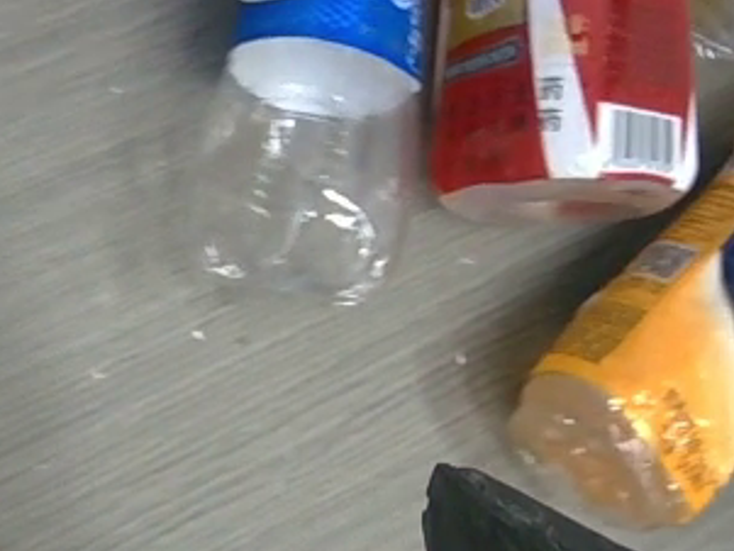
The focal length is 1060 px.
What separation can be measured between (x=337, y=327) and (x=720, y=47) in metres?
0.166

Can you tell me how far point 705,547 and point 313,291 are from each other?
0.212m

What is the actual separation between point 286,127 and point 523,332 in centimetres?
13.8

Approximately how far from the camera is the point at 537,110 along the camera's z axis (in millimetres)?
313

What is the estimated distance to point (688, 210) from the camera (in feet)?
1.261

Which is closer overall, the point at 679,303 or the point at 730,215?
the point at 679,303

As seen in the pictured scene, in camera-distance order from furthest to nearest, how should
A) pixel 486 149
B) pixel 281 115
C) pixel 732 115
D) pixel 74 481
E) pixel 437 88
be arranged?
pixel 732 115 → pixel 437 88 → pixel 486 149 → pixel 74 481 → pixel 281 115

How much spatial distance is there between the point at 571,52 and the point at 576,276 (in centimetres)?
10.6

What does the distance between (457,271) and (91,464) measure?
0.141 m

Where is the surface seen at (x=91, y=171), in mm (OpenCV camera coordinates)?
(-83, -31, 310)

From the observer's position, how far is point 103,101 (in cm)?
31.3

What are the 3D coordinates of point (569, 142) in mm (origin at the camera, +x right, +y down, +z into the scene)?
(53, -36, 309)

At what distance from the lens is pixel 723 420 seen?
0.344m

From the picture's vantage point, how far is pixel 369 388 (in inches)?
13.96

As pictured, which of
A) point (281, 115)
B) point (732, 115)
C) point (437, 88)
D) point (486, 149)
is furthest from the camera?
point (732, 115)

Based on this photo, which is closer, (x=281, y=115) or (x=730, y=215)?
(x=281, y=115)

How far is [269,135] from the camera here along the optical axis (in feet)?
0.930

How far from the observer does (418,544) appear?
1.188 feet

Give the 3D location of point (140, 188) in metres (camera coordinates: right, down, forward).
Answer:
(-0.069, -0.027, 0.318)

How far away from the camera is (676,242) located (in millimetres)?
368

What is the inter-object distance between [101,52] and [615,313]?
0.177 metres

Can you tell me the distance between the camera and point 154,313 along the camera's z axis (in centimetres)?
31.9
